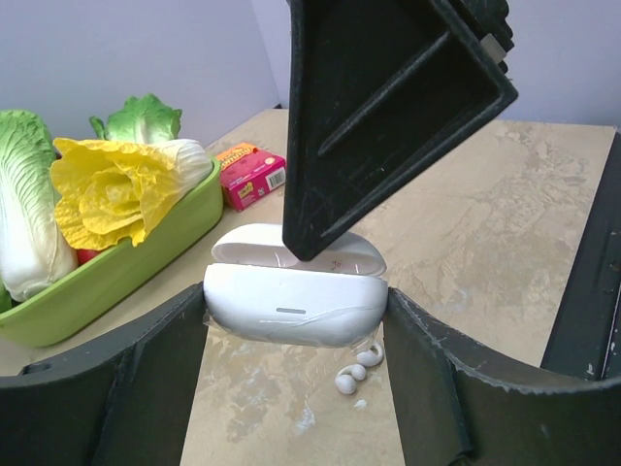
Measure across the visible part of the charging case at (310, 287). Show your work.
Real size ≈ 6.4 cm
Endpoints: (205, 276), (387, 295)
Size in the image = √((387 - 205)² + (295 - 276)²) = 183 px
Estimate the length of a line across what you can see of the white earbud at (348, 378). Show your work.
Real size ≈ 2.7 cm
Endpoints: (340, 390), (359, 365)
Size in the image = √((359 - 340)² + (390 - 365)²) = 31 px
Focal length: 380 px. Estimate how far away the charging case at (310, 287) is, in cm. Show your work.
Distance = focal length · real size / size in the image = 380 · 6.4 / 183 = 13.3 cm
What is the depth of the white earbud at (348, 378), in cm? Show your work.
Distance = focal length · real size / size in the image = 380 · 2.7 / 31 = 33.1 cm
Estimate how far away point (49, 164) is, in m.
0.488
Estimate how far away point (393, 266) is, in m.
0.416
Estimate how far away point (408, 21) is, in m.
0.100
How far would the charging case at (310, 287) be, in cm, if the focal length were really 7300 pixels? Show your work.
Distance = focal length · real size / size in the image = 7300 · 6.4 / 183 = 255.3 cm
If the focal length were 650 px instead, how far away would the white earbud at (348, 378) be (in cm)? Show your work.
Distance = focal length · real size / size in the image = 650 · 2.7 / 31 = 56.6 cm
